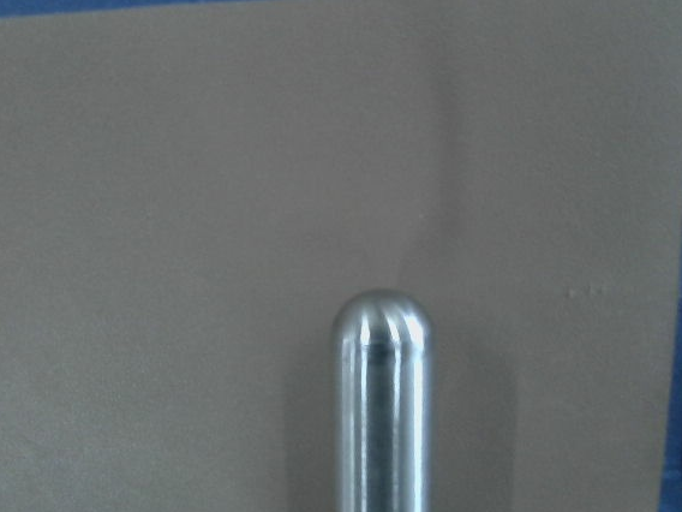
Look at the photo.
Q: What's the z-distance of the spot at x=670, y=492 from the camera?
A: 159 mm
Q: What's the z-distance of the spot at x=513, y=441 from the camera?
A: 160 mm
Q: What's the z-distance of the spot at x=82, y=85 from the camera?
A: 151 mm
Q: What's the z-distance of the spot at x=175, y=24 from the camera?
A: 145 mm
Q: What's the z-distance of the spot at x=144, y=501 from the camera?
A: 174 mm
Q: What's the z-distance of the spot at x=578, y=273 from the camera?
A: 149 mm
